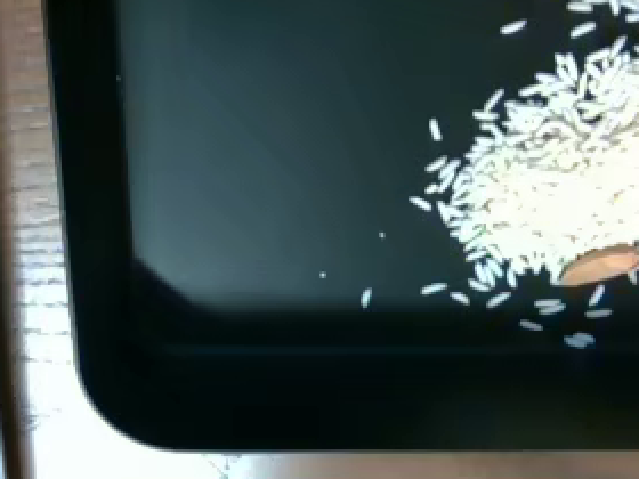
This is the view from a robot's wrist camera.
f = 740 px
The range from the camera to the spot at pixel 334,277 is 8.6 inches.
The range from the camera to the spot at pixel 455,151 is 8.3 inches.
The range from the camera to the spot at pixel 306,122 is 8.0 inches.
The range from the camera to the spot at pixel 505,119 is 8.2 inches.
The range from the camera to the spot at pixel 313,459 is 9.4 inches.
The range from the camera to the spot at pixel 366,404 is 8.1 inches.
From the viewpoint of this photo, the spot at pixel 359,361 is 8.8 inches away.
